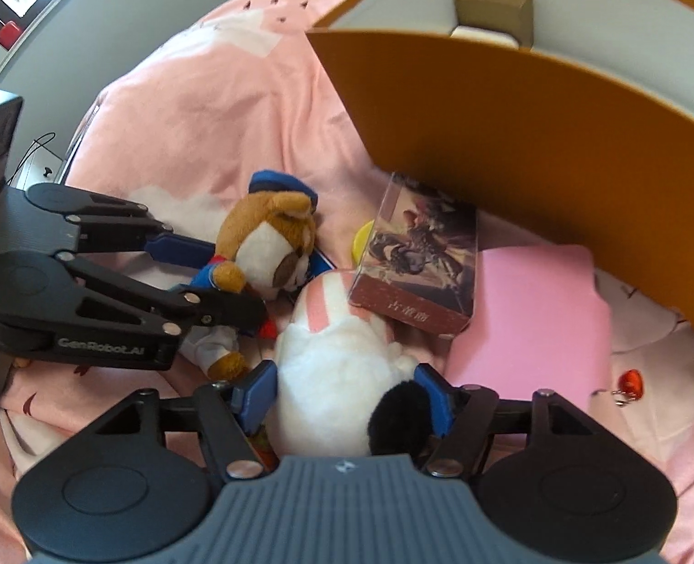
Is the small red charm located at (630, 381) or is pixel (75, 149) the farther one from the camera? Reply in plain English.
I think pixel (75, 149).

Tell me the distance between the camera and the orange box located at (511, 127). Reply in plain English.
12.0 cm from the camera.

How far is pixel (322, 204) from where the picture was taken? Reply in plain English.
I'd say 22.9 cm.

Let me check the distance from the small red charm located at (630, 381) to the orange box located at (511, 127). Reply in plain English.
They're about 15.0 cm apart.

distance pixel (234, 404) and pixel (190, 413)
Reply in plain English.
roughly 1.4 cm

